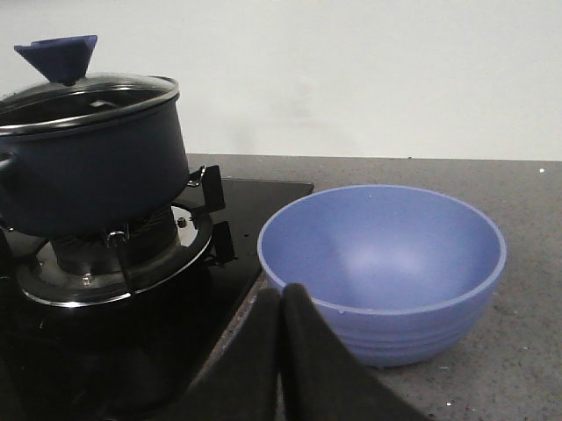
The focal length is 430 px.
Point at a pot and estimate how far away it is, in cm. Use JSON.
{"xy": [92, 153], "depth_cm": 30.5}
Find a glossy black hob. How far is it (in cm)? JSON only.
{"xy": [121, 359], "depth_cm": 29.2}
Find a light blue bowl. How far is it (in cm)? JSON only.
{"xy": [399, 263], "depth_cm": 33.9}
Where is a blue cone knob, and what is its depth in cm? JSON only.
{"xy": [61, 59], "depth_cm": 33.0}
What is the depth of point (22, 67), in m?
0.719
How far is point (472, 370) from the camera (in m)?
0.262
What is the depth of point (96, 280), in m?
0.363
